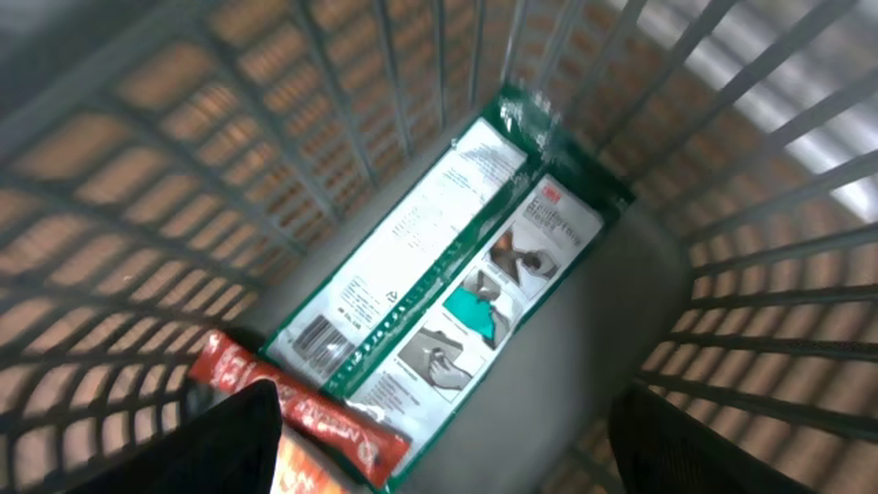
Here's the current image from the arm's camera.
Q1. The pale green packet doesn't move. Which way, right or left, does the glossy red foil pouch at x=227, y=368 need to travel in the image to reach it?
A1. right

Q2. width of the black-and-white barcode more than 0.63 in? Answer yes or no.
A2. Yes

Q3. Given the location of the black-and-white barcode at x=321, y=345, what camera-frame translation (left/right, up/down, forward/back) would bring the pale green packet at x=394, y=336 to it? Report lengths in inches.
A3. left by 2.0, down by 0.2 and back by 0.1

